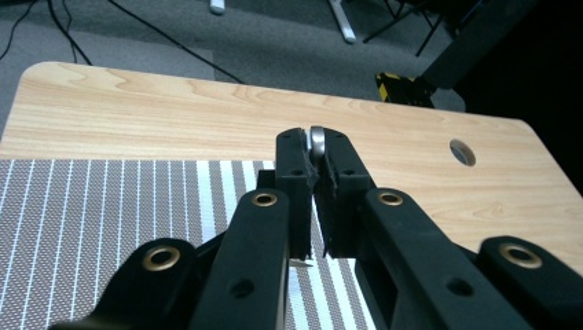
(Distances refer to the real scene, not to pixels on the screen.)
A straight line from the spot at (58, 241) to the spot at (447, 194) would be 42.0 centimetres long.
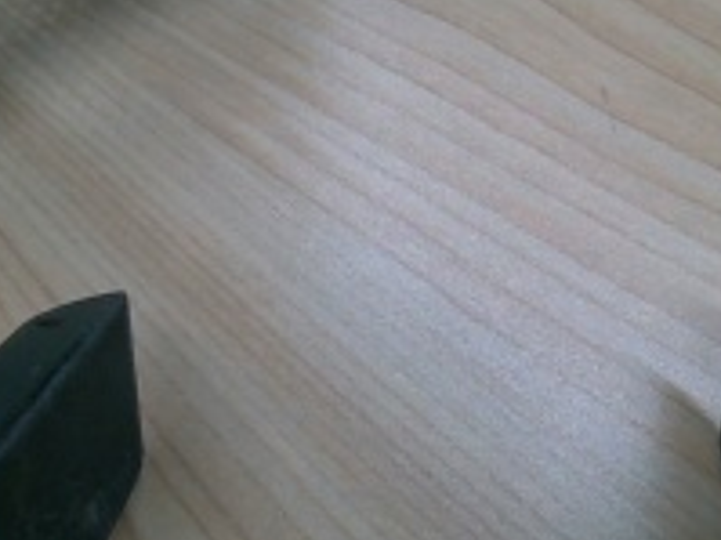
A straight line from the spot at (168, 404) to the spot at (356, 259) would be 4.4 centimetres long.
